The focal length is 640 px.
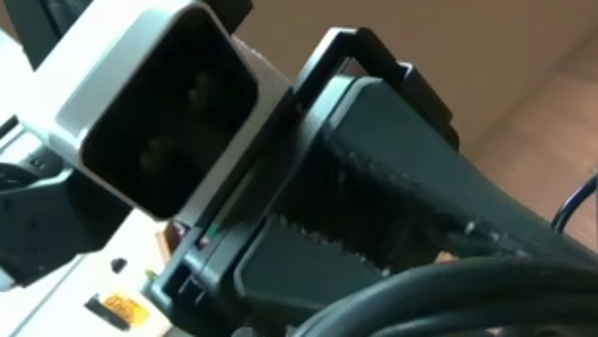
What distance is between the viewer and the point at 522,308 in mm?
97

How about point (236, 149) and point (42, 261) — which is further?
point (42, 261)

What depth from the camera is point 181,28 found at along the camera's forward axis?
128 mm

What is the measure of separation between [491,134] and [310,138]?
0.812 metres

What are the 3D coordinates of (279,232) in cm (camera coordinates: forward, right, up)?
(15.5, -0.5, -1.5)

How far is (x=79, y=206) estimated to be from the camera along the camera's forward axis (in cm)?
25.1

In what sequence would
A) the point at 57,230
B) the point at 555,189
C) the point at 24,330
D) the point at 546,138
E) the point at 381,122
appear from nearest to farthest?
the point at 381,122 < the point at 57,230 < the point at 555,189 < the point at 546,138 < the point at 24,330

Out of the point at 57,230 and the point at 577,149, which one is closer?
the point at 57,230

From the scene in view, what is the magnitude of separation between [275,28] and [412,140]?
0.776m

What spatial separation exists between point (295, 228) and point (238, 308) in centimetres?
2.7

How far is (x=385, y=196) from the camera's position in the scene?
0.157 meters

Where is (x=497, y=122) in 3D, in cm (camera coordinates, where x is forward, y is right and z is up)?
(93.4, 28.9, 6.8)

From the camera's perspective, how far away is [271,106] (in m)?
0.179

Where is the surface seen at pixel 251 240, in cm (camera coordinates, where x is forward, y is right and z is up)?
(15.9, -1.2, -1.8)

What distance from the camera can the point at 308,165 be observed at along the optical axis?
0.541 feet

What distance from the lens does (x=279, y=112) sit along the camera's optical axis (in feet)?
0.589

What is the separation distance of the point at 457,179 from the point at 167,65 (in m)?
0.069

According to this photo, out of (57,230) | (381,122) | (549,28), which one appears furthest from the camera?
(549,28)

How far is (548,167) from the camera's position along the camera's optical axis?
750 mm

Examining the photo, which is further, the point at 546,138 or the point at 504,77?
the point at 504,77

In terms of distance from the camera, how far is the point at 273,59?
91.6cm

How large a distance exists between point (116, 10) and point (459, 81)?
842 mm
